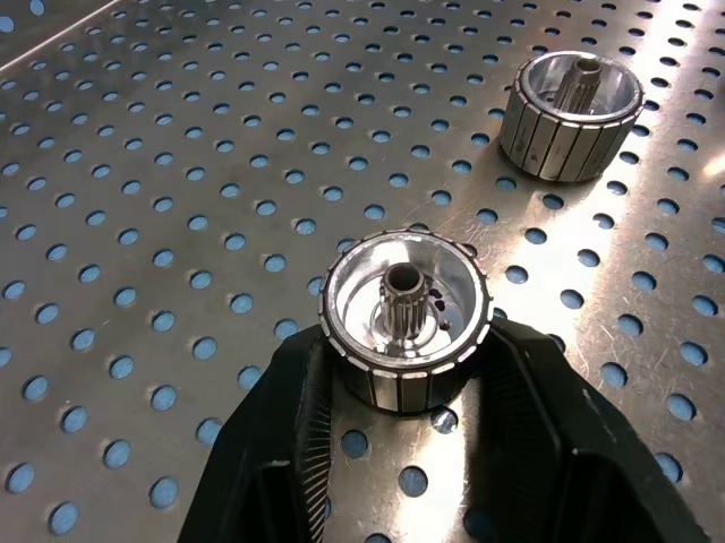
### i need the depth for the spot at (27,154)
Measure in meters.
~0.166 m

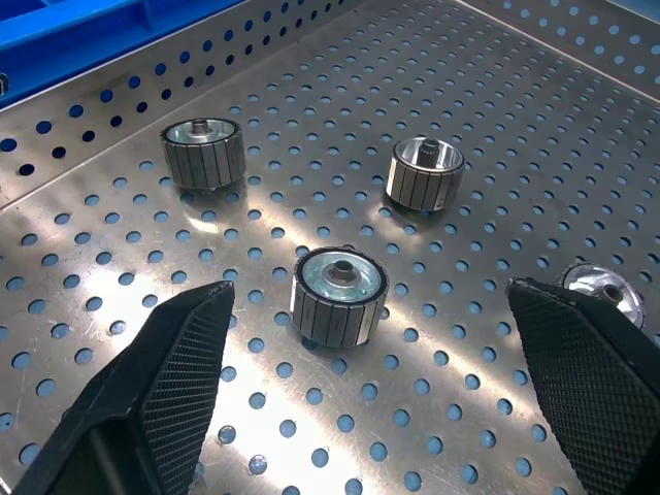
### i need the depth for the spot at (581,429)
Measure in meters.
~0.073 m

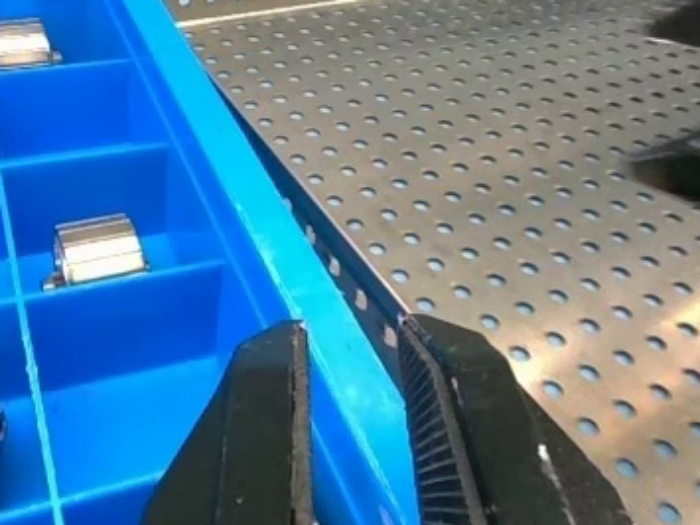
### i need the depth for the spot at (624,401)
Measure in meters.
~0.276 m

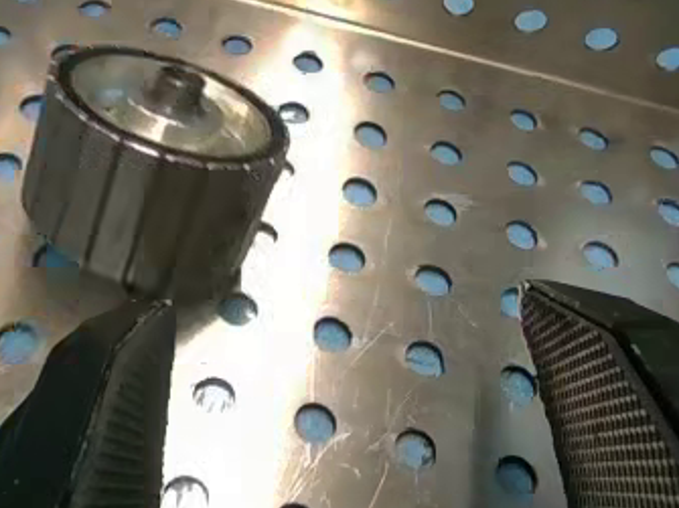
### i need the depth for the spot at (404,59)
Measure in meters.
~0.187 m

